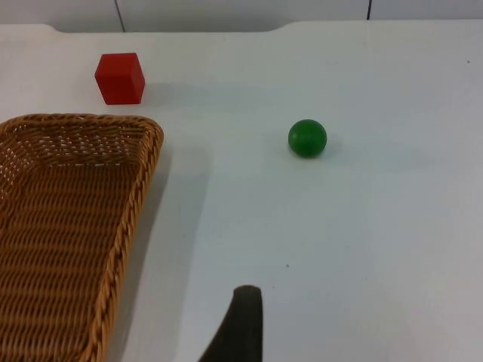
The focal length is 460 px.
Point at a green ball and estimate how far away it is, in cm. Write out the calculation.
Location: (306, 137)
Endpoints: (287, 138), (327, 138)
Size in pixels = 327 - 287 = 40 px
Actual size: about 4.4 cm
Depth = focal length * actual size / size in pixels = 460 * 4.4 / 40 = 50.6 cm
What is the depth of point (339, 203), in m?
0.49
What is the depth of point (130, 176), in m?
0.52
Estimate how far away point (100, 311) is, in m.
0.37
